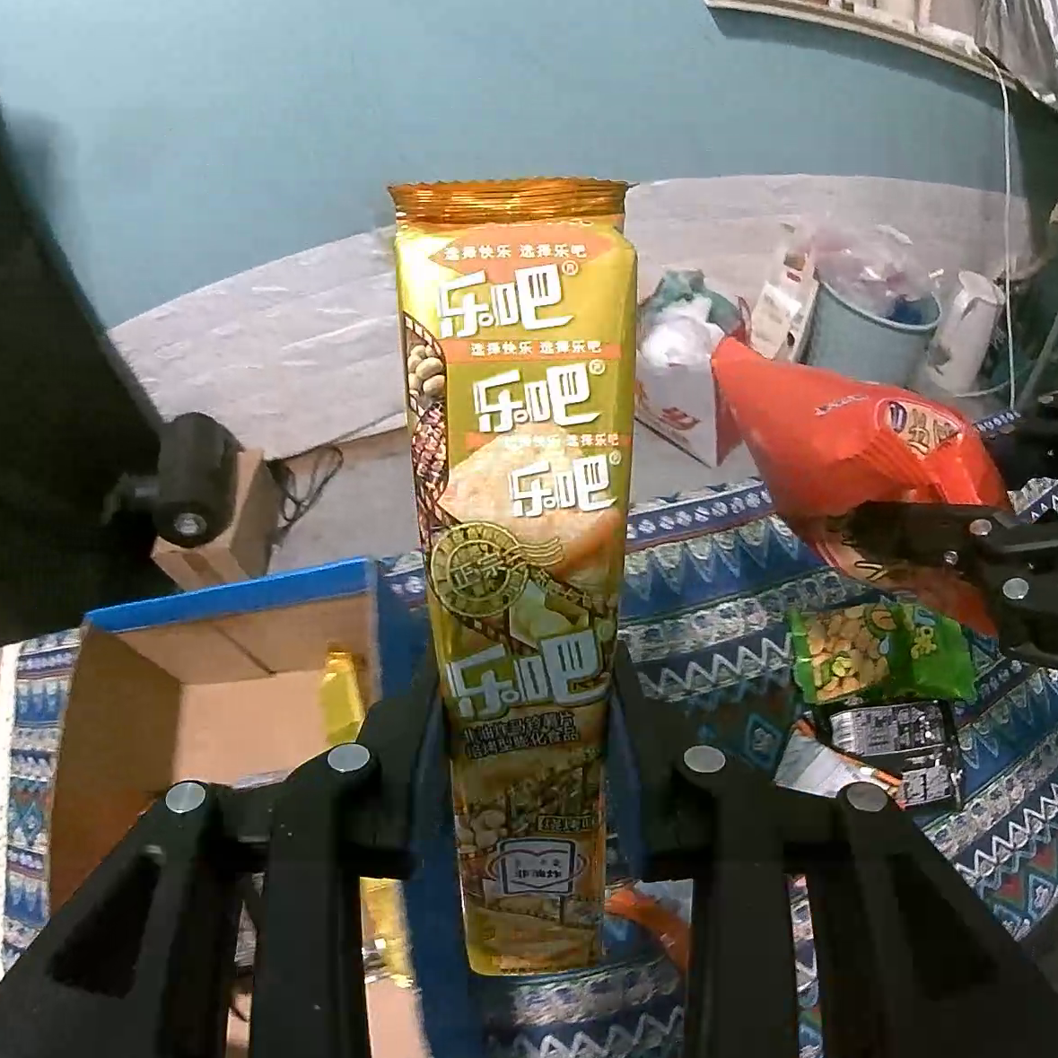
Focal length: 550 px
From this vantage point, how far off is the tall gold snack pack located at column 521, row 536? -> About 91 millimetres
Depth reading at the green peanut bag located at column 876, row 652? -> About 279 millimetres
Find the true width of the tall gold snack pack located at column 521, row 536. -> About 34 millimetres
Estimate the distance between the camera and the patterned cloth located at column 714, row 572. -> About 366 millimetres
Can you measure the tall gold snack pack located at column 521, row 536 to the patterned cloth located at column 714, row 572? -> About 309 millimetres
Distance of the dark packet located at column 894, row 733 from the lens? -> About 262 millimetres
